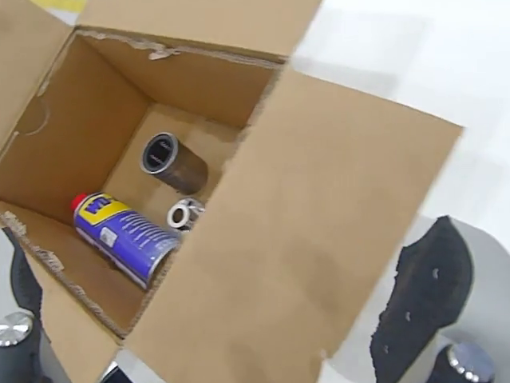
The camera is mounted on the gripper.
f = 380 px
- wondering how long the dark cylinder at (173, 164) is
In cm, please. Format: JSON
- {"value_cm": 8.4}
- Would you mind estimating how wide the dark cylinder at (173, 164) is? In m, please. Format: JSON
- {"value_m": 0.047}
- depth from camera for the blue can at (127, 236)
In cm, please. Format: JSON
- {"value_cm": 41.8}
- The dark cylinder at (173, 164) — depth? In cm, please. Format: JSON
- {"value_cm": 42.3}
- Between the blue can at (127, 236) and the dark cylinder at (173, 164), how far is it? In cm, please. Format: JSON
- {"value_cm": 9.4}
